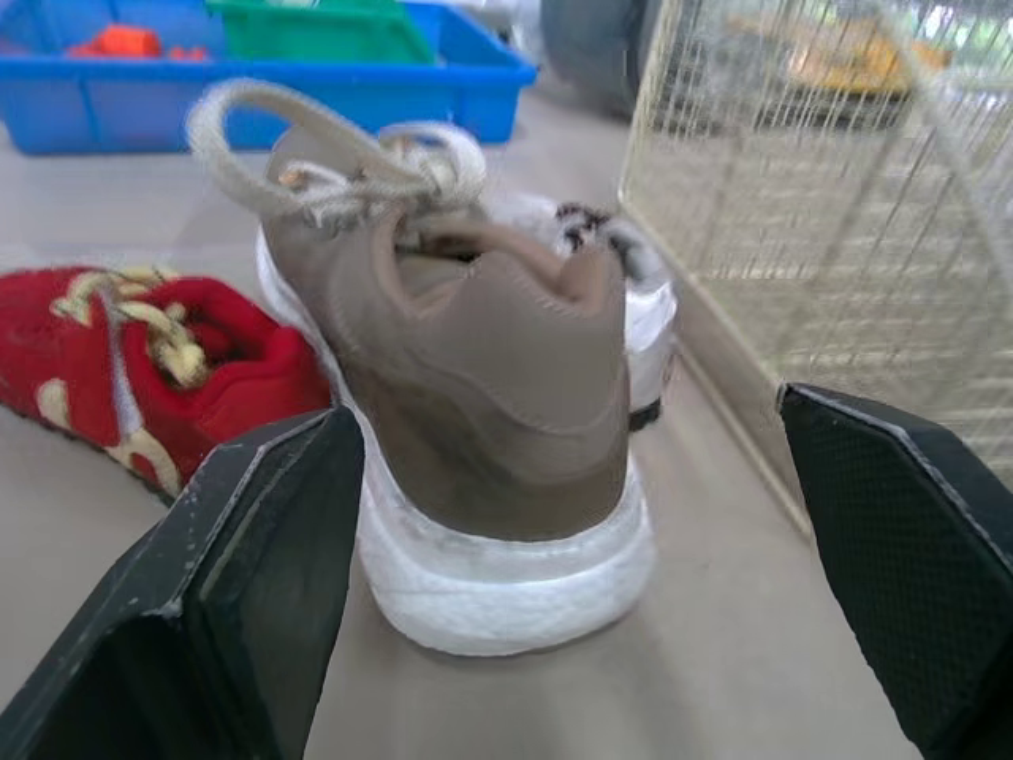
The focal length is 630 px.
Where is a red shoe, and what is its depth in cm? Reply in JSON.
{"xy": [155, 364], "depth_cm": 17.4}
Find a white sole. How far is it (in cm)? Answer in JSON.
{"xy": [466, 594], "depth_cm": 15.8}
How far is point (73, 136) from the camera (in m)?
0.348
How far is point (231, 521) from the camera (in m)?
0.062
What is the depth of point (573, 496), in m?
0.150
